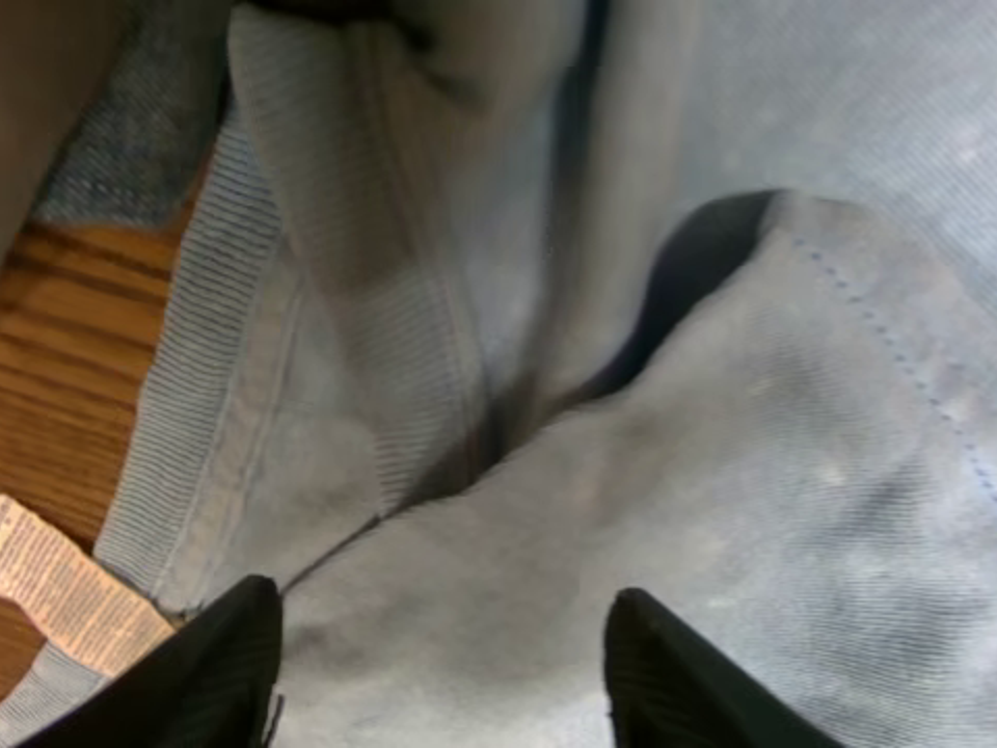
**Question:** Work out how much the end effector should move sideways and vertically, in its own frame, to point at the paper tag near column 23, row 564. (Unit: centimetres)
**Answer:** left: 8.9 cm, down: 2.5 cm

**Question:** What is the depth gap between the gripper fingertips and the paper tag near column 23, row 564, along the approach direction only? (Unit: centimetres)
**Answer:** 3.8 cm

